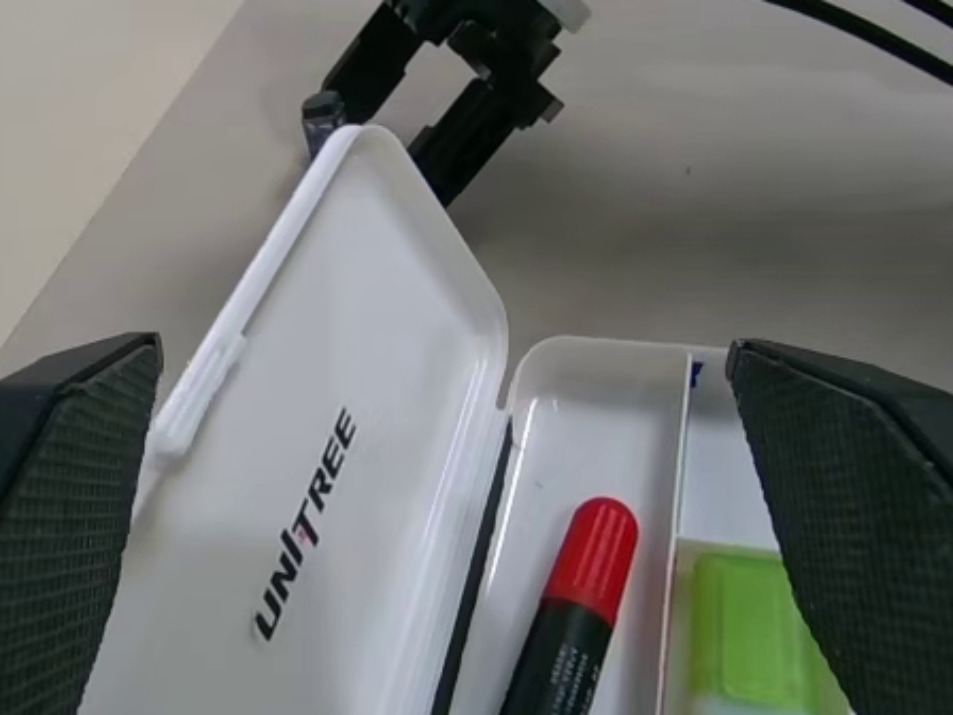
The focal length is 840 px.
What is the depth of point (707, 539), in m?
0.22
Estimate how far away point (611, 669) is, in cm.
20.1
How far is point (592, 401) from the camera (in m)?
0.25
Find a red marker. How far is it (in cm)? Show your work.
Location: (554, 639)
Edges: (524, 646), (598, 673)
Size in the image = sqrt((598 - 524)**2 + (673 - 646)**2) = 79 px
True size ~ 1.7 cm
Distance from the camera = focal length * true size / size in the image = 840 * 1.7 / 79 = 18.1 cm
